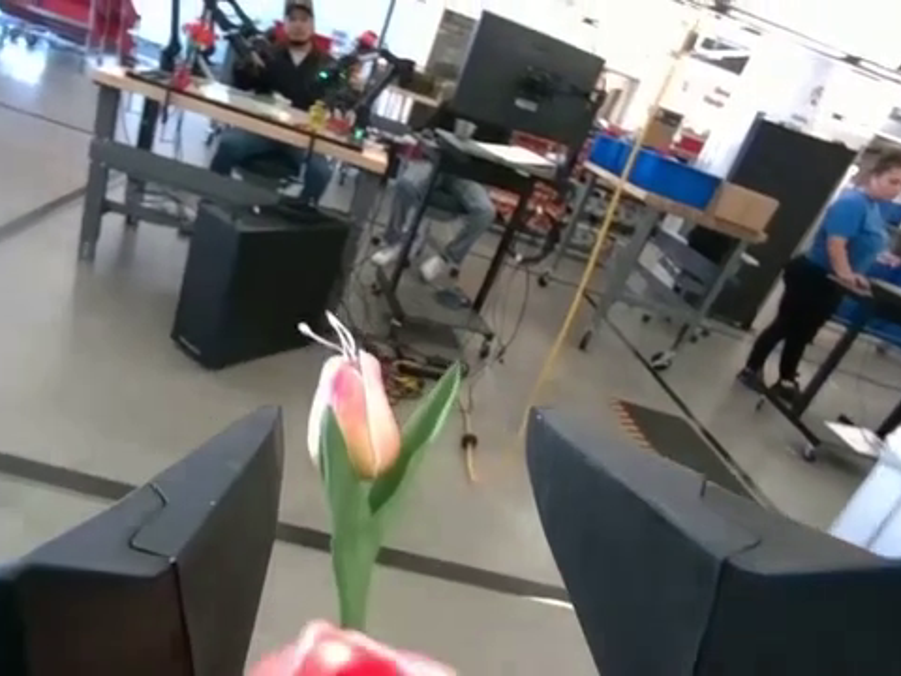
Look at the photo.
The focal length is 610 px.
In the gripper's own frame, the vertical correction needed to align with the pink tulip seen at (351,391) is 0.042m down.
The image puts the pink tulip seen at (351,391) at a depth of 0.221m.
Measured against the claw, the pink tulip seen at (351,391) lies left.
